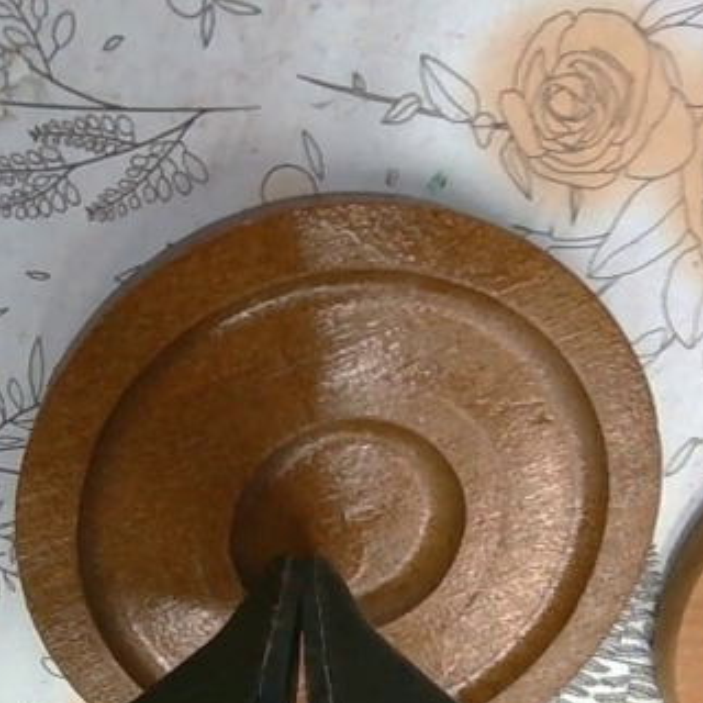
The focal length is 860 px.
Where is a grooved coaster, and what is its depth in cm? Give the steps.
Position in the image: (370, 383)
Edges: (26, 451), (658, 465)
Span in the image = √((658 − 26)² + (465 − 451)²) = 632 px
True span ≈ 10.4 cm
Distance = focal length × true span ÷ span in the image = 860 × 10.4 ÷ 632 = 14.2 cm
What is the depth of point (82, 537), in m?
0.135
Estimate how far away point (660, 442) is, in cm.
14.5
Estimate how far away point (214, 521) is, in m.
0.141
